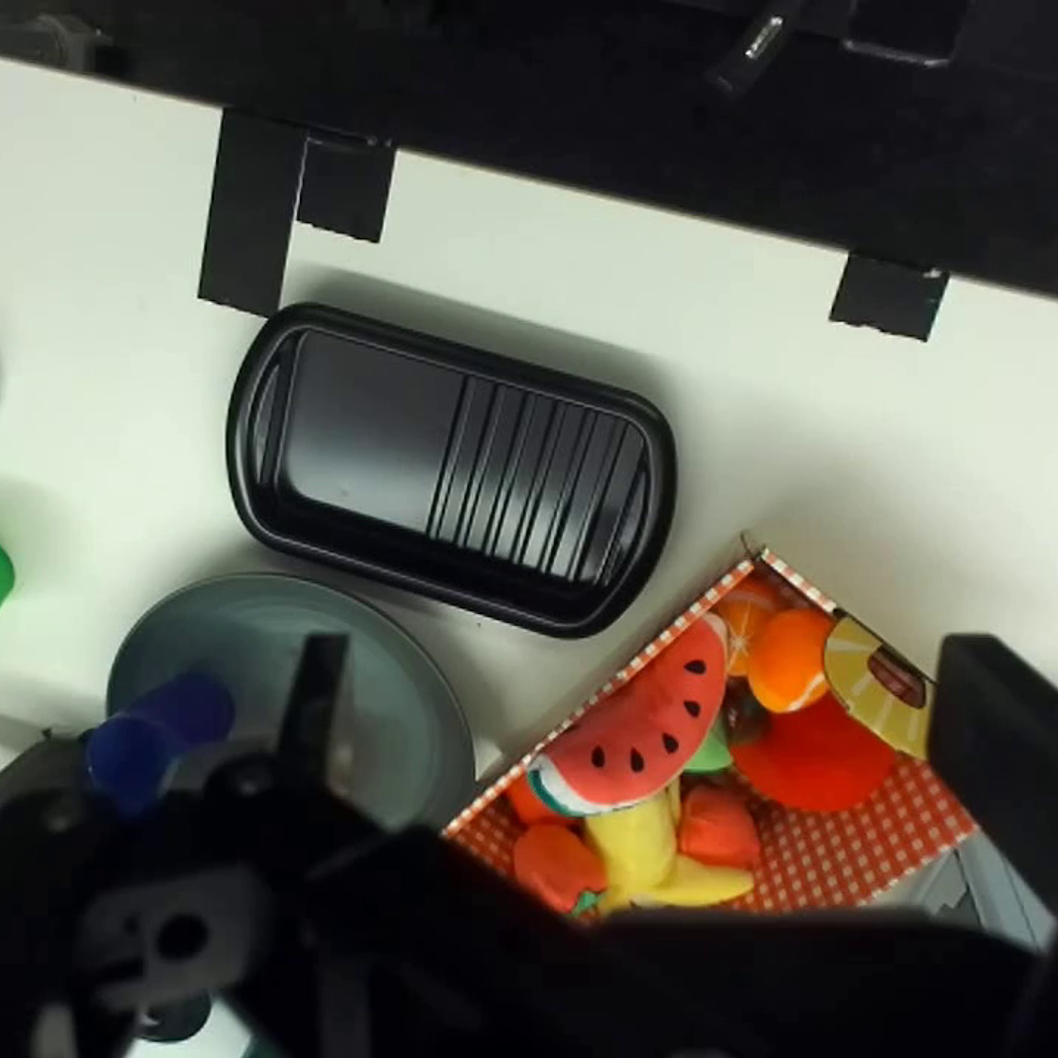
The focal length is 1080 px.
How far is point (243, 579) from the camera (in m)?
0.665
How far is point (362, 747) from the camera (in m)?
0.725
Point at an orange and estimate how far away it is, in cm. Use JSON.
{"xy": [789, 661], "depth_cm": 53.4}
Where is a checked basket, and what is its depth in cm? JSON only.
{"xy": [858, 851], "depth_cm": 58.0}
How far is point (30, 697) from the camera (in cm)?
78.7
